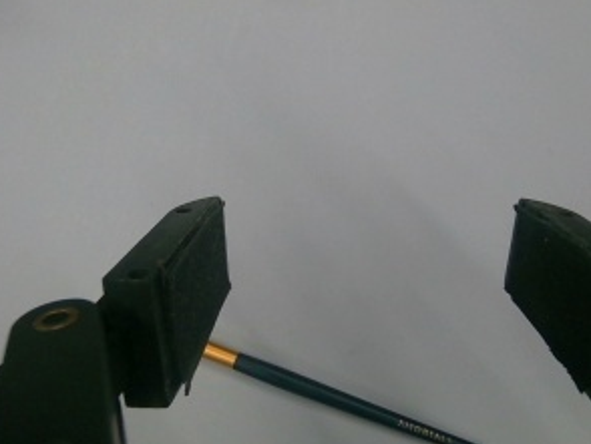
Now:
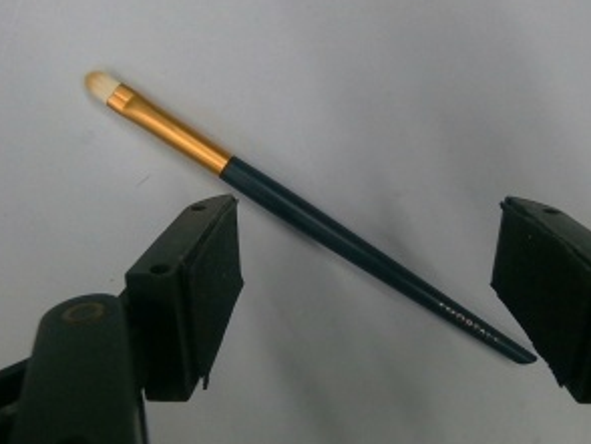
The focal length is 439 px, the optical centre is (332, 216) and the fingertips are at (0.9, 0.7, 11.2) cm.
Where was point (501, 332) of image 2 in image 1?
[455, 435]
